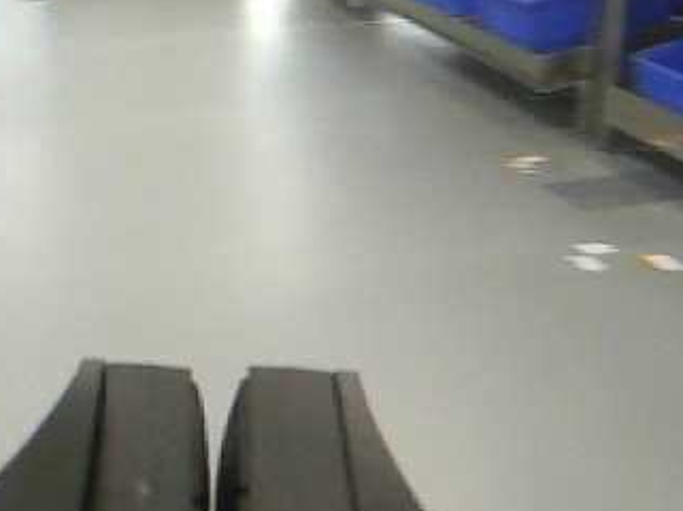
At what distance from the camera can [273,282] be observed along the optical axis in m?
2.133

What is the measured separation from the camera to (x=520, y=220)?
7.928 ft

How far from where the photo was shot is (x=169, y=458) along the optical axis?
0.335 feet

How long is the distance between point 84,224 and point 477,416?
3.452ft

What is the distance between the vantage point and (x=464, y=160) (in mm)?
2713

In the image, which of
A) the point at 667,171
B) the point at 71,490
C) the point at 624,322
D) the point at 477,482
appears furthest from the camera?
the point at 667,171

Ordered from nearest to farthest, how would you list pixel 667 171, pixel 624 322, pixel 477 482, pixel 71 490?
pixel 71 490
pixel 477 482
pixel 624 322
pixel 667 171

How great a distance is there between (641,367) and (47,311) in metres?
1.080

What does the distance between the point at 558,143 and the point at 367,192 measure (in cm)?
58.7

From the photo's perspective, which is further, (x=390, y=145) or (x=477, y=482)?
(x=390, y=145)

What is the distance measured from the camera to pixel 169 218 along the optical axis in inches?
94.43

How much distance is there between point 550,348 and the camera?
1.932 meters

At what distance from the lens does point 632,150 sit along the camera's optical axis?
107.12 inches

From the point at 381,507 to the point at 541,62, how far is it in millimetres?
2690

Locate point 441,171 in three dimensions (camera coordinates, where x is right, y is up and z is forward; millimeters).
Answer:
(243, 208, 2647)

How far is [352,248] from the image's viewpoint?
2.288m

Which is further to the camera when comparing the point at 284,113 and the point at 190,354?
the point at 284,113

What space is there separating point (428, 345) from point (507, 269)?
1.168ft

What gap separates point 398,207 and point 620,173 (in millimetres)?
570

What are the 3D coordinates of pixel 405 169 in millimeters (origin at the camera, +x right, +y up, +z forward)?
(156, 214, 2642)

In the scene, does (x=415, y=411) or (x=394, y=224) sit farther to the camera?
(x=394, y=224)

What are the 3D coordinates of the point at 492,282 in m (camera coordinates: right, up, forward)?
(0.295, -0.051, 2.157)

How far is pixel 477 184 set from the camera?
257.3cm
